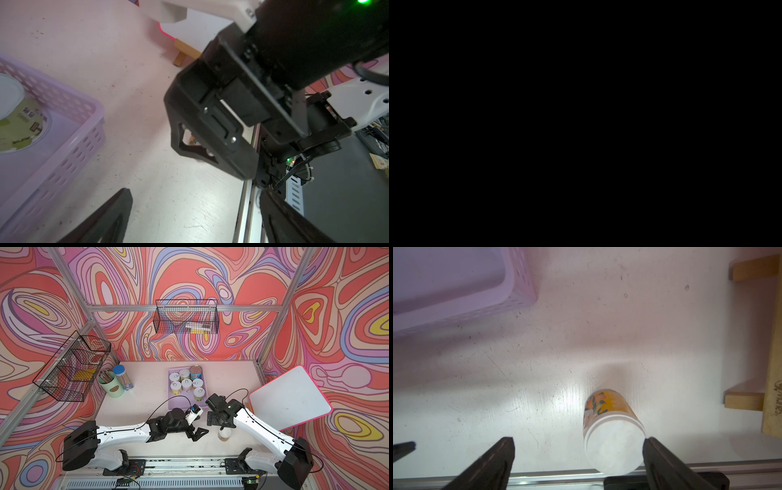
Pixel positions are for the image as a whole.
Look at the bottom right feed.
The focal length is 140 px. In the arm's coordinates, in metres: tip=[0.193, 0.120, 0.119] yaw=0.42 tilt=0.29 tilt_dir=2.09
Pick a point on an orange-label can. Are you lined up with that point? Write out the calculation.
Orange-label can: at (611, 448)
Spot straight below the gripper: (584, 390)
Error right in the picture ≈ 0.030 m
Error up in the picture ≈ -0.034 m
Picture right, in the arm's axes = (cos(yaw), sin(yaw)) = (cos(0.42), sin(0.42)) = (0.913, 0.408)
Picture up, in the arm's axes = (-sin(yaw), cos(yaw)) = (-0.408, 0.913)
Move = error right * picture right + error up * picture up = 0.030 * (0.913, 0.408) + (-0.034) * (-0.408, 0.913) = (0.041, -0.019) m
Target = tip + move = (0.193, 0.120) + (0.041, -0.019) = (0.234, 0.101) m
Length of the move = sqrt(0.041^2 + (-0.019)^2) = 0.045 m
Lined up (within 0.02 m)? 0.045 >= 0.02, so no
